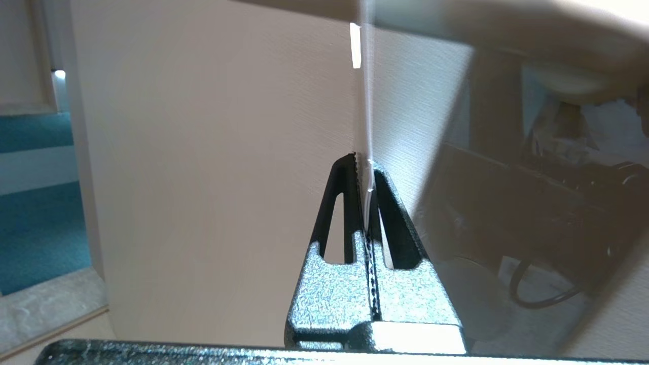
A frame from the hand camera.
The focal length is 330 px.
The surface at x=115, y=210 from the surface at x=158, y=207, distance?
292 mm
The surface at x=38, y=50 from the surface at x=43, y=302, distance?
1945 mm
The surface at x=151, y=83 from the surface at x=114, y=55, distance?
143 mm
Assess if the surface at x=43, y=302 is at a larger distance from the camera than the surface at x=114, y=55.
yes
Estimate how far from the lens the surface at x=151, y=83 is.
416 mm
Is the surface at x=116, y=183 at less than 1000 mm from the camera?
yes
